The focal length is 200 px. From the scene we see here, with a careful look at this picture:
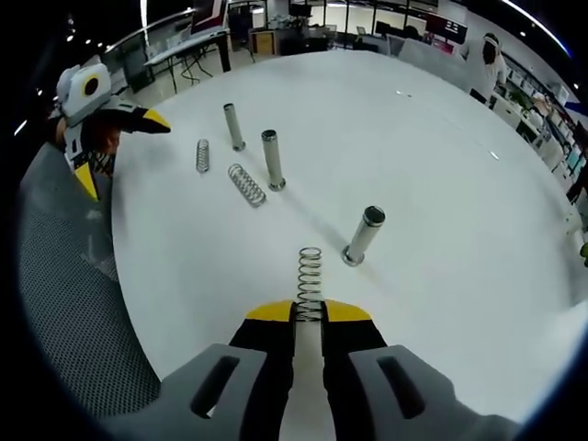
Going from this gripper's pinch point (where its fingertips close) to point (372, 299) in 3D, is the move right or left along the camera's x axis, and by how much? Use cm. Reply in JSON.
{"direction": "right", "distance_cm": 4.6}

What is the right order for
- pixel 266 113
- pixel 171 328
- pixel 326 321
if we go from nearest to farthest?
pixel 326 321
pixel 171 328
pixel 266 113

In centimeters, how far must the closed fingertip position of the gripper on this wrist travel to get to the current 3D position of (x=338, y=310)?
3.8

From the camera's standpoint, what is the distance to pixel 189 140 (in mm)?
242

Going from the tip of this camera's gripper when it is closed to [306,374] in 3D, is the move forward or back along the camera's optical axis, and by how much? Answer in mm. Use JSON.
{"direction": "back", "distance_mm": 29}

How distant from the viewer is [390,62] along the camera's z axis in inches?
22.98

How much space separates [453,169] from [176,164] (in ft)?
1.216

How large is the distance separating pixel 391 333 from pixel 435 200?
140 mm

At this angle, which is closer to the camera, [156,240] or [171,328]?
[171,328]

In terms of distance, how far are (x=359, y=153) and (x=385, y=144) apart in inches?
1.83

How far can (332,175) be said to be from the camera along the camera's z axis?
0.617 ft

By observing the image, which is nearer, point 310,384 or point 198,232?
point 310,384

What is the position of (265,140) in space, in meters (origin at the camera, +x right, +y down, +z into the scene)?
(-0.026, -0.058, 0.135)

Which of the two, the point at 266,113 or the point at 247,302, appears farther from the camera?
the point at 266,113

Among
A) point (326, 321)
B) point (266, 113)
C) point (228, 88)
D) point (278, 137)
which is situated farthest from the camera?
point (228, 88)

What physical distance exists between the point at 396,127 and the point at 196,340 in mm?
347

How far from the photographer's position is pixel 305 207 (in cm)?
16.8

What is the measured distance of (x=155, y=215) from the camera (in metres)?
0.169

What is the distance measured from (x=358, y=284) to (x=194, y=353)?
134mm

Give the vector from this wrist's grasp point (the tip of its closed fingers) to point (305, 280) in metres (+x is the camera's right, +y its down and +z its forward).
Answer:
(-0.001, -0.018, 0.008)

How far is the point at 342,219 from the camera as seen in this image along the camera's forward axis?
161mm

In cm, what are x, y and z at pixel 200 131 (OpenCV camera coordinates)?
(-15.6, -13.5, 25.2)

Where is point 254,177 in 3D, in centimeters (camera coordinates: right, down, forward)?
(-4.7, -4.1, 19.0)

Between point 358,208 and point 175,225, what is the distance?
174mm

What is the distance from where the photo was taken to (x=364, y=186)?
0.593ft

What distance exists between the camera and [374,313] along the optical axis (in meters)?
0.118

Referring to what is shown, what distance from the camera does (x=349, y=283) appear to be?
0.131 metres
